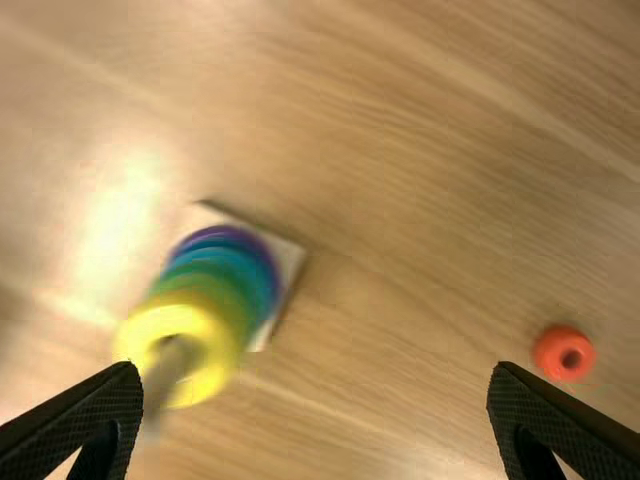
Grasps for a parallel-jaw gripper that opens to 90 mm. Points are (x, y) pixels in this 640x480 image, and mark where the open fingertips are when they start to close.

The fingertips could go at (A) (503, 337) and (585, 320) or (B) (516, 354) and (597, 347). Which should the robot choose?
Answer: B

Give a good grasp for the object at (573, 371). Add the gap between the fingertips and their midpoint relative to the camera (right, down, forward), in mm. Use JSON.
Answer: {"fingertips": [[532, 381], [582, 317]], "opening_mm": 64, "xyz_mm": [195, 87, 308]}

